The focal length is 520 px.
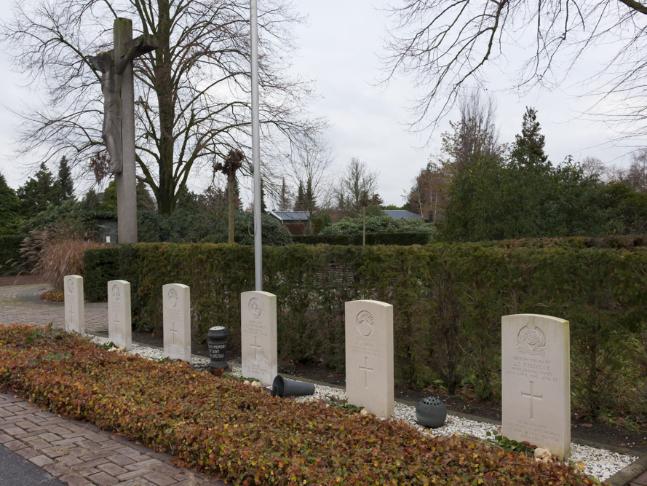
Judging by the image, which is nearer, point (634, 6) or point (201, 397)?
point (201, 397)

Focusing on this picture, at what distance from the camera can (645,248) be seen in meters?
4.59

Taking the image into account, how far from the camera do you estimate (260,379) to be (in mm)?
6053

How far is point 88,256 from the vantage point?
13501 millimetres

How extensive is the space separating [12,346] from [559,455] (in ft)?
23.4

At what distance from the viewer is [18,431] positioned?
456cm

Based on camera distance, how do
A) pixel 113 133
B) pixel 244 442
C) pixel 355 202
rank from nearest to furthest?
pixel 244 442 < pixel 113 133 < pixel 355 202

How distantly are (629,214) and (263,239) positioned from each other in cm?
1179

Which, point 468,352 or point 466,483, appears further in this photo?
point 468,352

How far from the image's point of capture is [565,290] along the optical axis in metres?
4.73

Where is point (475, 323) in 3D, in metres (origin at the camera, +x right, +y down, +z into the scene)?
(1.51, 0.80, 5.23)

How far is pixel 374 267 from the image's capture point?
19.5ft

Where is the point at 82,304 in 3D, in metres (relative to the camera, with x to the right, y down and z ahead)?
(-4.18, 1.07, 8.96)

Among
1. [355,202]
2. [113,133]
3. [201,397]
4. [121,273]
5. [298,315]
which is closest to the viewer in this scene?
[201,397]

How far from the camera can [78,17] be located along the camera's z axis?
55.0 feet

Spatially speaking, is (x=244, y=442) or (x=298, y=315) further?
(x=298, y=315)

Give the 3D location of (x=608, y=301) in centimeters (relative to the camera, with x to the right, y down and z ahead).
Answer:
(242, 49, 450)

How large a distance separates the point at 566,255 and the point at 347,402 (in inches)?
96.5

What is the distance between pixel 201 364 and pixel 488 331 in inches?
151

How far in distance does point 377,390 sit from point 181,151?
633 inches

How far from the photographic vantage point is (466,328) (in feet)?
17.3

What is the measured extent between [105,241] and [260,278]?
45.1ft

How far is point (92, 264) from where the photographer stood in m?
13.6
